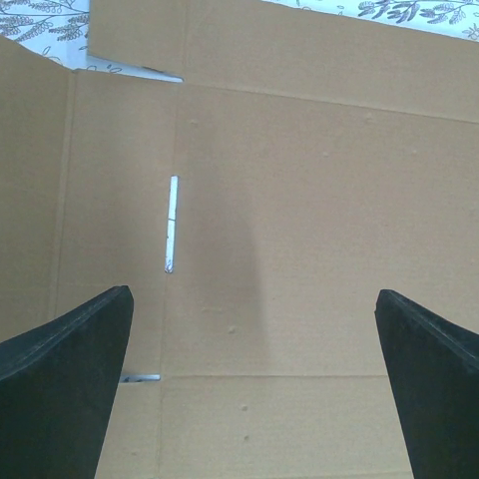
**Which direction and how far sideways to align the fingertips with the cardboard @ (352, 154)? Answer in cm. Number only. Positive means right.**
6.3

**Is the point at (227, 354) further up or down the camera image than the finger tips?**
down

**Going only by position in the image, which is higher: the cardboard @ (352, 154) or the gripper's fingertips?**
the cardboard @ (352, 154)

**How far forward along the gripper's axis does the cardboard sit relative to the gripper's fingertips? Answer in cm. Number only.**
15.2

